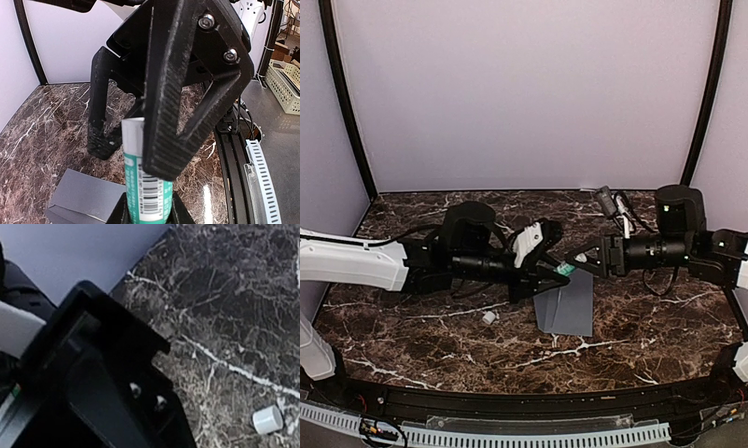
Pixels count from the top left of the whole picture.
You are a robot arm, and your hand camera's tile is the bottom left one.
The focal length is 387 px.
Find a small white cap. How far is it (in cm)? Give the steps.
Pixel: (267, 420)
Endpoints: (253, 425), (281, 415)
Size in the image = √((281 - 253)² + (425 - 415)²) = 30 px
Physical size ≈ 2.8 cm
Distance = focal length × physical size / size in the image = 387 × 2.8 / 30 = 36.1 cm
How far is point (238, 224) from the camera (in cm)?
59.7
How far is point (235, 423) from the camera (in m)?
0.404
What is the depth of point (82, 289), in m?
0.145
